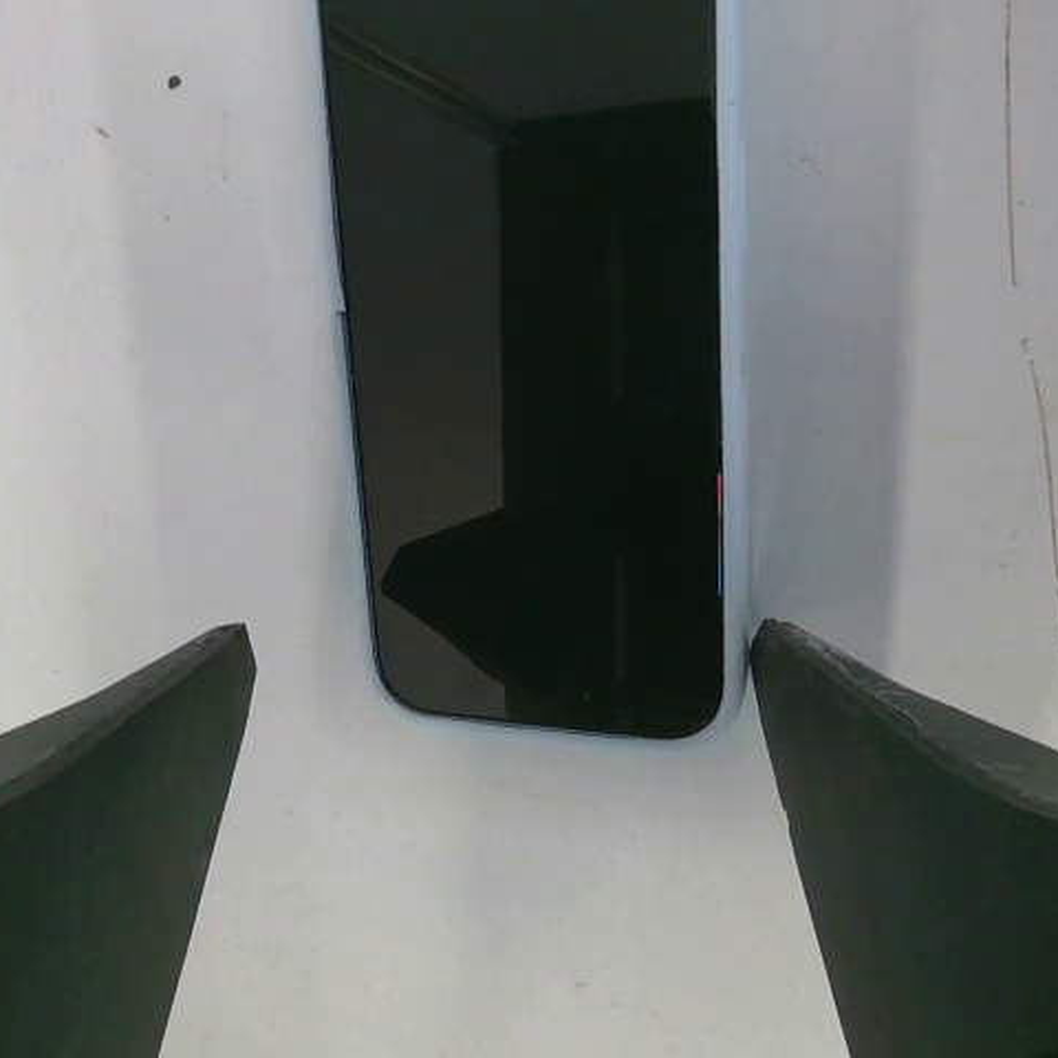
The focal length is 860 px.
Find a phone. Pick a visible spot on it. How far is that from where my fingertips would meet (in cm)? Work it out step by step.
Where the fingertips would meet: at (501, 638), depth ~ 14.9 cm
Phone: at (527, 199), depth ~ 14.2 cm
Ahead = object depth - fingertip depth = 14.2 - 14.9 = -0.7 cm
Right of the fingertips ~ 0.4 cm
Down from the fingertips ~ -7.3 cm
Straight-line distance = sqrt(ahead**2 + right**2 + down**2) = sqrt((-0.7)**2 + 0.4**2 + (-7.3)**2) = 7.3 cm
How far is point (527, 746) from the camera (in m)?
0.174
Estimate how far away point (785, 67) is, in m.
0.135
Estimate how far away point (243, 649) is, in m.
0.150
